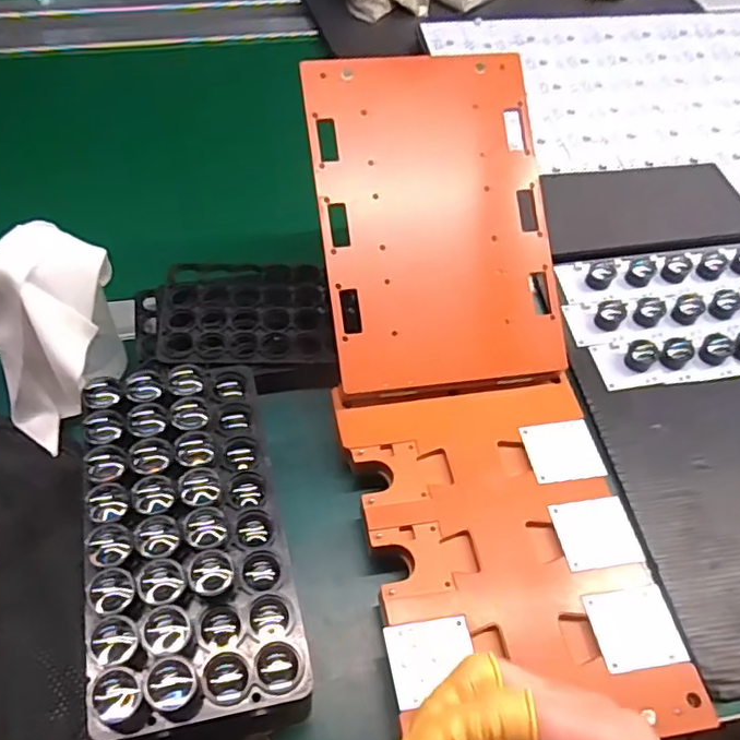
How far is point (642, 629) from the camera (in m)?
0.36
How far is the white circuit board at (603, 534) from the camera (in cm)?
38.9
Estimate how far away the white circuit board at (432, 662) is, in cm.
34.5
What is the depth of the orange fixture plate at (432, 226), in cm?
43.5
